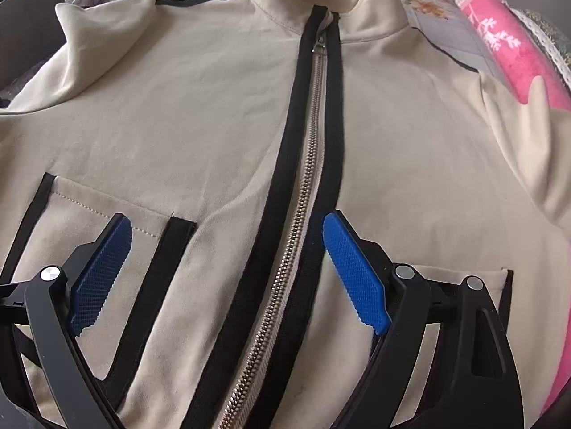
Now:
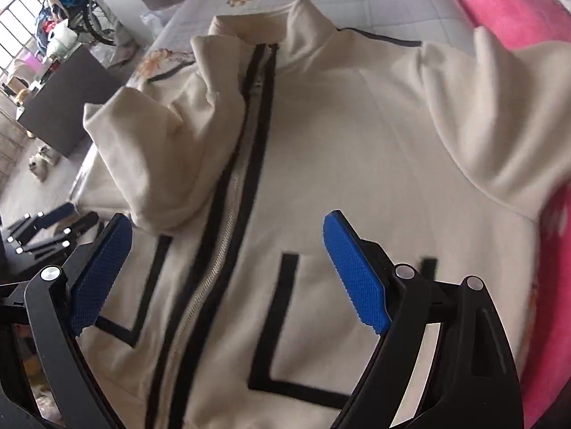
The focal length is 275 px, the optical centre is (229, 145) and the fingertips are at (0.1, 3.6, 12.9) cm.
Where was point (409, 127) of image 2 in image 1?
[479, 141]
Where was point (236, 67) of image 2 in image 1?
[285, 19]
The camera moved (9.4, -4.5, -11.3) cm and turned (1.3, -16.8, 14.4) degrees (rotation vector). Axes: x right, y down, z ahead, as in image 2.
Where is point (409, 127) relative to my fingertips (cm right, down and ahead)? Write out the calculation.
In image 1: (479, 141)
Lens distortion: too large to triangulate
Estimated depth ≈ 21.2 cm
Right of the camera ≈ 16.5 cm
Down from the camera ≈ -1.7 cm
From the fingertips = (right, down, depth) - fingertips = (16.5, -1.7, 21.2) - (0.1, 3.6, 12.9) = (16.4, -5.3, 8.3) cm
Between the fingers? no
